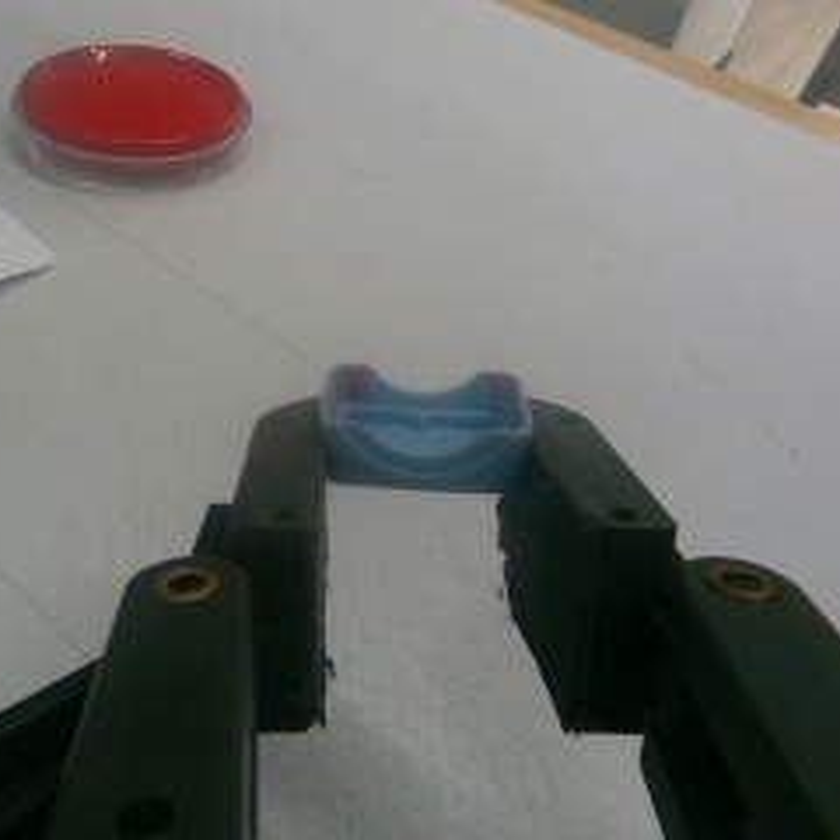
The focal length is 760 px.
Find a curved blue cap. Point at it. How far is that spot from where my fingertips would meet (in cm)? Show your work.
Where the fingertips would meet: at (409, 463), depth ≈ 11.2 cm
Curved blue cap: at (414, 442), depth ≈ 8.1 cm
Ahead = object depth − fingertip depth = 8.1 − 11.2 = -3.1 cm
Right of the fingertips ≈ -0.2 cm
Down from the fingertips ≈ -0.4 cm
Distance = √(ahead² + right² + down²) = √((-3.1)² + (-0.2)² + (-0.4)²) = 3.1 cm
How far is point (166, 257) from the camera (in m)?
0.22
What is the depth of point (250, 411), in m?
0.19
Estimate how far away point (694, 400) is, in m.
0.21
